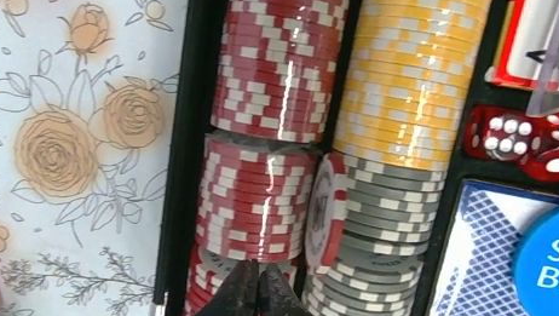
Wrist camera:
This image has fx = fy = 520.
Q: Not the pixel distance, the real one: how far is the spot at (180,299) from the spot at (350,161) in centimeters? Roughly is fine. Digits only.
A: 8
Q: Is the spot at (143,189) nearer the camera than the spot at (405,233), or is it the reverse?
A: spot at (405,233)
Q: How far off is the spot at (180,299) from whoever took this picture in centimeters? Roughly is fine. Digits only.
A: 20
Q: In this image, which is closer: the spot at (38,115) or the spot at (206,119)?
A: spot at (206,119)
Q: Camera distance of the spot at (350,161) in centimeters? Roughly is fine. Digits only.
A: 17
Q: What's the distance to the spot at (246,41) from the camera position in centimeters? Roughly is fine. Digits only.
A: 17
